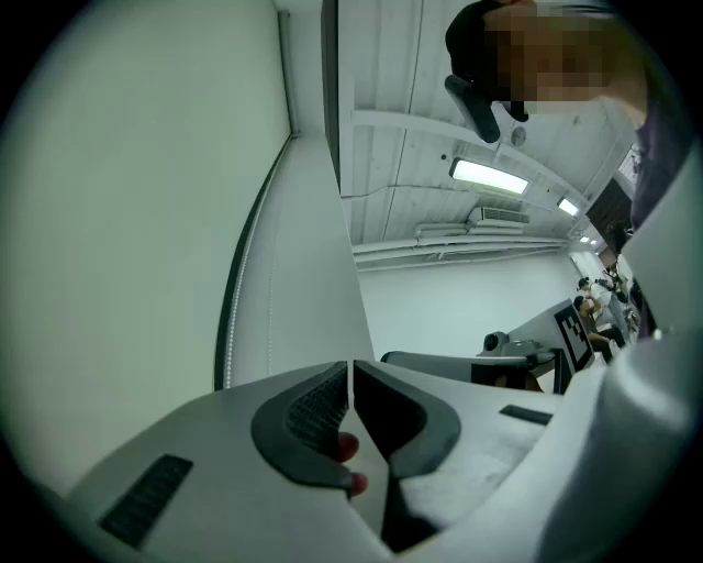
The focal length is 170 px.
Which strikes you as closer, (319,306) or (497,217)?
(319,306)

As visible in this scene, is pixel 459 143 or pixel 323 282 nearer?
pixel 323 282

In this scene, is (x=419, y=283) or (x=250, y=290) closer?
(x=250, y=290)

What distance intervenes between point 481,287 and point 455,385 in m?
3.043

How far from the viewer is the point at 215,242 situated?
0.225 meters

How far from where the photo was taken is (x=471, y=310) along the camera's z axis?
214.6 cm

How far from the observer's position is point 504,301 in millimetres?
2180

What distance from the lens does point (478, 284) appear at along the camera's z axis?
7.587ft

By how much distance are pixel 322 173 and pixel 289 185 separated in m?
0.125

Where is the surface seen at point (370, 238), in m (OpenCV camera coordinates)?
(0.276, -0.603, 2.275)

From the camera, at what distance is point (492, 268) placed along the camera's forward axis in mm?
2423

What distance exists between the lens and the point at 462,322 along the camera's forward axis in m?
2.081

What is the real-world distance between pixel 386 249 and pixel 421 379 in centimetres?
192.7

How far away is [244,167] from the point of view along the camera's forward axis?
303mm

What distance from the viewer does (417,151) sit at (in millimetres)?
1285

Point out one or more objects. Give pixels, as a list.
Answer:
- chain (233,313)

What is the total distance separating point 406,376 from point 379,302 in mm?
2194

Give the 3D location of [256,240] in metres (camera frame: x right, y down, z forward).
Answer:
(-0.219, -0.094, 0.349)
